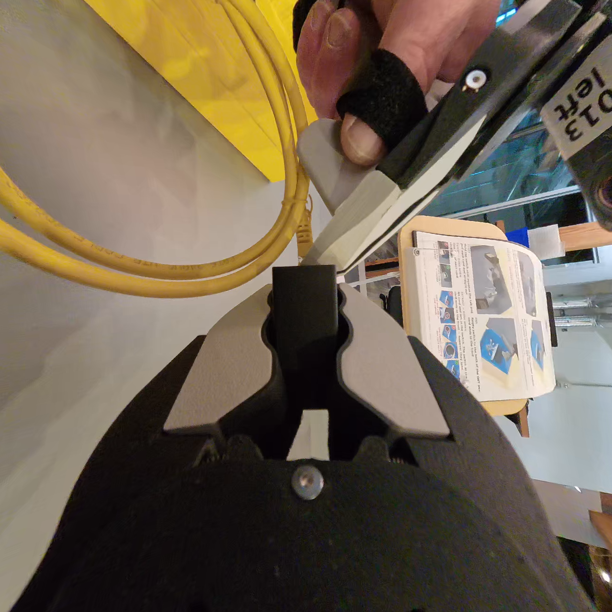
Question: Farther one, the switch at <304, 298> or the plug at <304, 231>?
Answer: The plug

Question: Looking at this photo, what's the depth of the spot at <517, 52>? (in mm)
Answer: 82 millimeters

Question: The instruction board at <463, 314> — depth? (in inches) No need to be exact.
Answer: 17 inches

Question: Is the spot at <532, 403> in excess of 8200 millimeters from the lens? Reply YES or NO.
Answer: NO

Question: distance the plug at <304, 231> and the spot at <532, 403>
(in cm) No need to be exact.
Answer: 503 centimeters

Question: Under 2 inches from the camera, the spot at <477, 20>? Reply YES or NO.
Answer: NO

